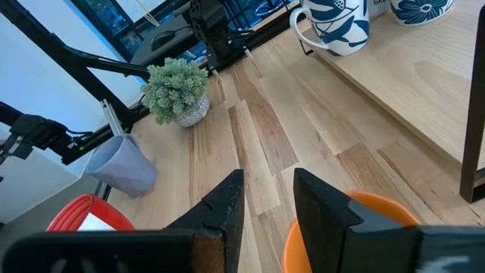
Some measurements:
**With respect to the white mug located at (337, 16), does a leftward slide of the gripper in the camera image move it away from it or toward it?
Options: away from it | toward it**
away from it

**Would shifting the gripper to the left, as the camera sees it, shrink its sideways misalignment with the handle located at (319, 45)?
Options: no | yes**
no

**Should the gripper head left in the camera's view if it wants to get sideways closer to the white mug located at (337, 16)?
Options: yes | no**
no

